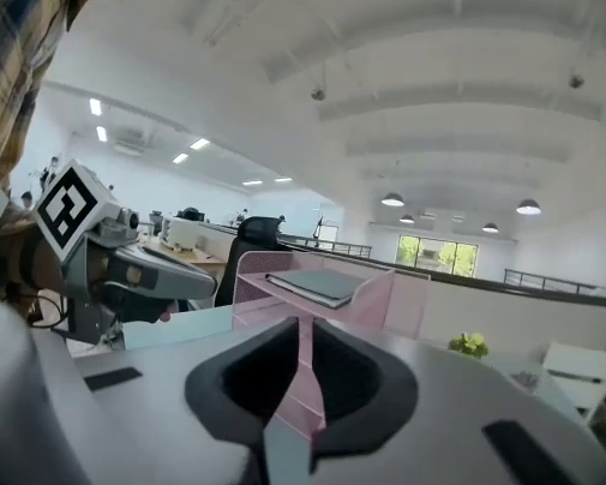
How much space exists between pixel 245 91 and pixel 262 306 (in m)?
3.176

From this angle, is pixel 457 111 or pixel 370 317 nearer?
pixel 370 317

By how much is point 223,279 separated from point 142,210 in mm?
4920

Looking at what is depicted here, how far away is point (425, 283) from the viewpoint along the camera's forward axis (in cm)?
38.5

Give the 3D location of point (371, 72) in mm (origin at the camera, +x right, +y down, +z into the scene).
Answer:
(969, -2429, 1876)

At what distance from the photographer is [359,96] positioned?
2412mm

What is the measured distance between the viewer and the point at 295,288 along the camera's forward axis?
27.7cm

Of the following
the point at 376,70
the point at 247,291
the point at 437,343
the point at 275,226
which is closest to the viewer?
the point at 247,291

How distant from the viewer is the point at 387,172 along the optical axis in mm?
4266

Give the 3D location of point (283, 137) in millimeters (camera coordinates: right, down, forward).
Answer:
(-360, -1902, 2975)

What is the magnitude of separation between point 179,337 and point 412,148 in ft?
14.728

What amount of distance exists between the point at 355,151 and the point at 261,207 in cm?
313.5

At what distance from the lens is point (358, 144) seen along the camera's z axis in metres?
3.815

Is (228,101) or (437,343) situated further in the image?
(228,101)

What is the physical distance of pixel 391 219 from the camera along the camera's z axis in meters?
5.517

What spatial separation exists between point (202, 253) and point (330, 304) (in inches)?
62.41

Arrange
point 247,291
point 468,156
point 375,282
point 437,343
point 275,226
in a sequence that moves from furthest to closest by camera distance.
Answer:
1. point 468,156
2. point 275,226
3. point 437,343
4. point 247,291
5. point 375,282

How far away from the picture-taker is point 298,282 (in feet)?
0.958

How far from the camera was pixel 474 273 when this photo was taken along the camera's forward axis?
411.2 centimetres

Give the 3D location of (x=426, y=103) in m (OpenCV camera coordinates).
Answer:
(1.953, -2.180, 2.048)

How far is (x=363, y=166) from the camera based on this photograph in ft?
14.655

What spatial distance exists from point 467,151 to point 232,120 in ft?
14.345

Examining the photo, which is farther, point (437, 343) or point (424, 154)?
point (424, 154)
